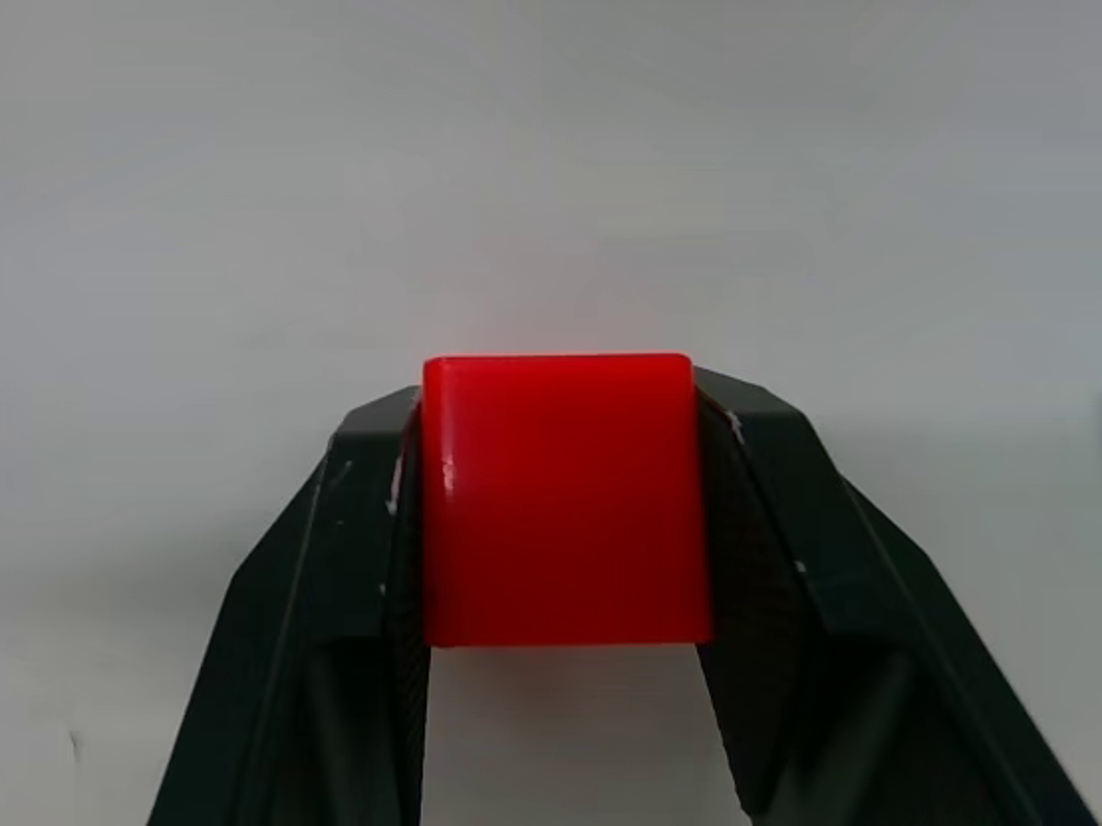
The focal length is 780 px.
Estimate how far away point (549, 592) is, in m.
0.075
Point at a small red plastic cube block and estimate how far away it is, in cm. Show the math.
Pixel: (560, 459)
Endpoints: (562, 358), (567, 644)
Size in pixels = √((567 - 562)² + (644 - 358)²) = 286 px
True size ≈ 2.8 cm
Depth = focal length × true size / size in pixels = 780 × 2.8 / 286 = 7.6 cm
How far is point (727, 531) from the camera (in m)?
0.074
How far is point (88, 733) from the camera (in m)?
0.097
